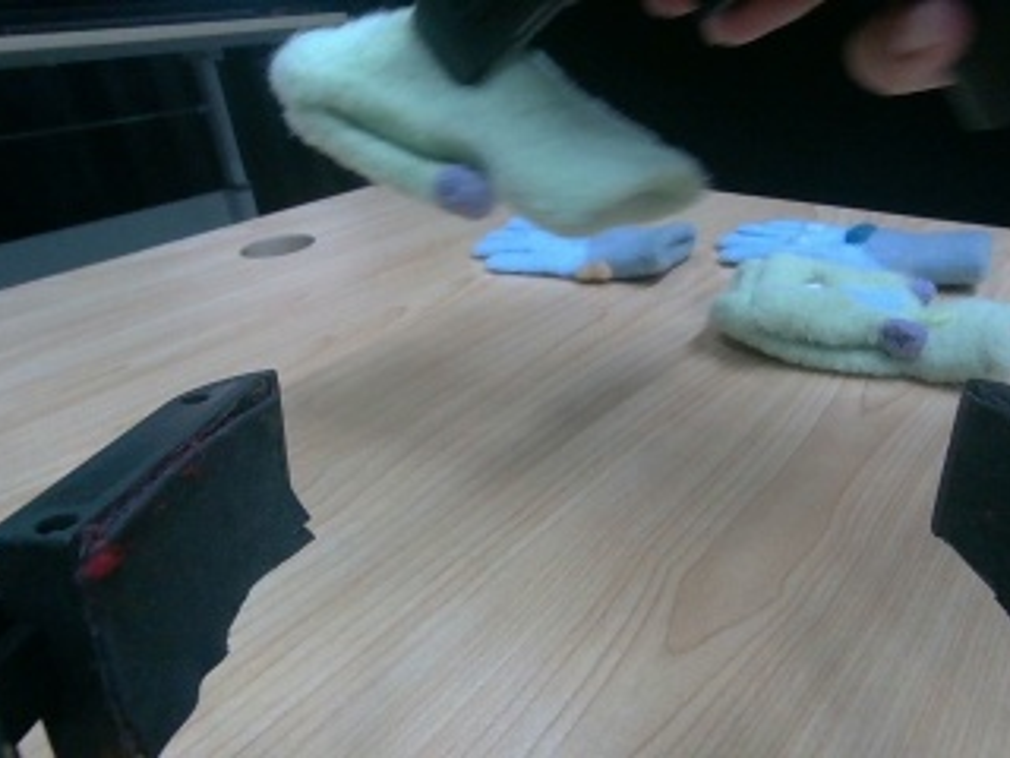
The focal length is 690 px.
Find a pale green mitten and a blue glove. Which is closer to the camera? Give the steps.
Pale green mitten: pixel (512, 140), depth ≈ 18.8 cm
Blue glove: pixel (629, 251), depth ≈ 36.3 cm
Compare the depths: 18.8 < 36.3
Closer to the camera: pale green mitten
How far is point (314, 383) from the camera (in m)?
0.288
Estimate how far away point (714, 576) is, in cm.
17.9
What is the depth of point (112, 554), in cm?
6.2
